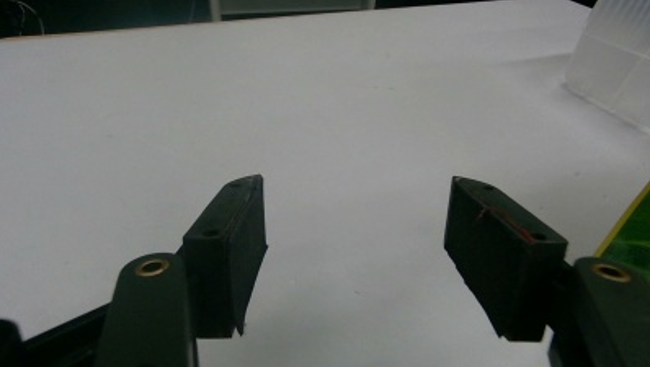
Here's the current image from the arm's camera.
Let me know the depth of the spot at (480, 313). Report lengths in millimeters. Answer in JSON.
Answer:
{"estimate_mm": 163}
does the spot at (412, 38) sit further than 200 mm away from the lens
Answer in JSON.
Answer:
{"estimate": true}
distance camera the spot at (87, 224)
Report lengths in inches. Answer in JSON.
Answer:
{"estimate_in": 7.1}
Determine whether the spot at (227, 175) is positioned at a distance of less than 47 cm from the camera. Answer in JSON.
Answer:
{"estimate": true}
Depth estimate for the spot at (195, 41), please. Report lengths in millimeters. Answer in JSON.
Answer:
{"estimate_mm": 347}
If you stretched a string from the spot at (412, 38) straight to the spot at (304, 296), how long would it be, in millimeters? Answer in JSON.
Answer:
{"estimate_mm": 337}
